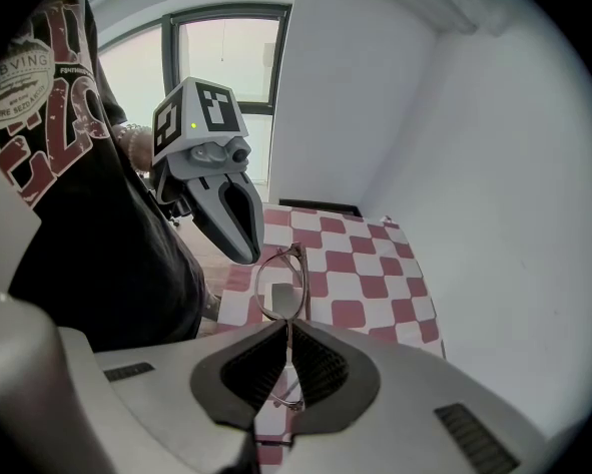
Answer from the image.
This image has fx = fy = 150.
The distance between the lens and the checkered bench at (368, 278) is 387 mm.
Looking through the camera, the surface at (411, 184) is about 1018 mm away.
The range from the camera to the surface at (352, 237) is 472 mm.
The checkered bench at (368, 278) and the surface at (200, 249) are 1308 mm apart.
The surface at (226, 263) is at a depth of 1173 mm.
